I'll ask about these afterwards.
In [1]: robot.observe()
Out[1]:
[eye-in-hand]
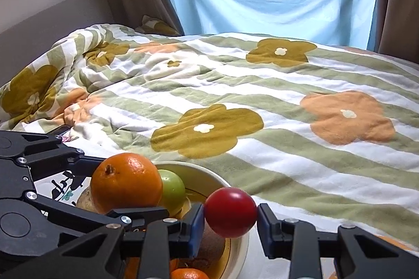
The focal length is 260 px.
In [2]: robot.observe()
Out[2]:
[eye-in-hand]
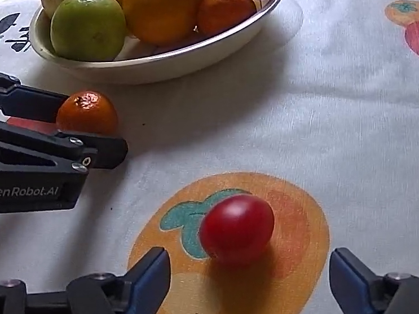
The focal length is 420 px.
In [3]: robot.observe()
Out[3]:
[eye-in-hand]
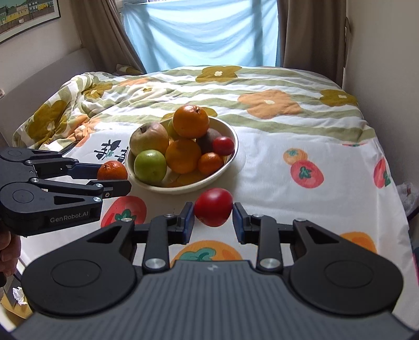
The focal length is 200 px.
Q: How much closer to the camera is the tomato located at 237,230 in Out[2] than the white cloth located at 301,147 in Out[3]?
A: 17.5 cm
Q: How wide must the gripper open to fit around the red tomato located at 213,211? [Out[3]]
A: About 2.8 cm
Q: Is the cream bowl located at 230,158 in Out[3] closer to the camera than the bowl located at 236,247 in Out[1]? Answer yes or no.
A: No
